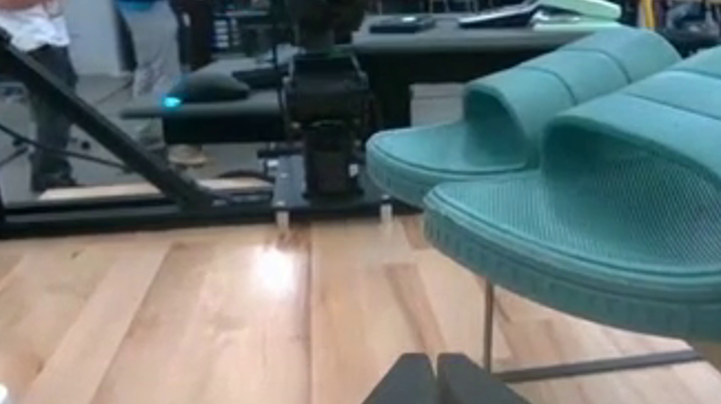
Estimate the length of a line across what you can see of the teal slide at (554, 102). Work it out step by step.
Real size: about 13.5 cm
Edge pixels: (370, 176), (677, 54)
Size in the image = sqrt((677 - 370)^2 + (176 - 54)^2) = 330 px
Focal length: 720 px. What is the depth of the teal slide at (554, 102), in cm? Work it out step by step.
Distance = focal length * real size / size in the image = 720 * 13.5 / 330 = 29.5 cm
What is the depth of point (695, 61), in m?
0.251
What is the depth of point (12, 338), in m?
0.538
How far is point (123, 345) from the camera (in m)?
0.522
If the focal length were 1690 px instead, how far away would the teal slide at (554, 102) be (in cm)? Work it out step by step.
Distance = focal length * real size / size in the image = 1690 * 13.5 / 330 = 69.1 cm
